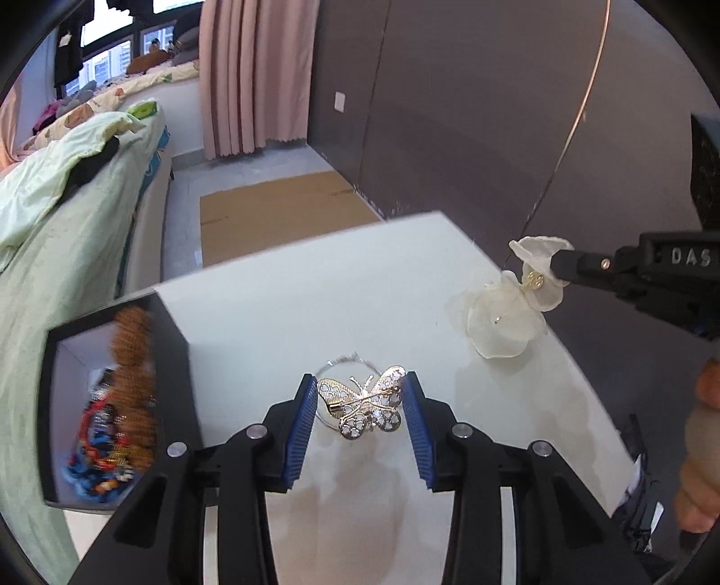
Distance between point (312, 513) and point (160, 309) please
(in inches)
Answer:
5.6 inches
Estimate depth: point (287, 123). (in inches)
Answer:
50.7 inches
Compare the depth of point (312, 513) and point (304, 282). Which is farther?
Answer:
point (304, 282)
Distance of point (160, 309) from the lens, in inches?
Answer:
5.0 inches
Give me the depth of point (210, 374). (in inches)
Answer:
6.4 inches
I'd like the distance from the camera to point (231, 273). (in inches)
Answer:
8.6 inches
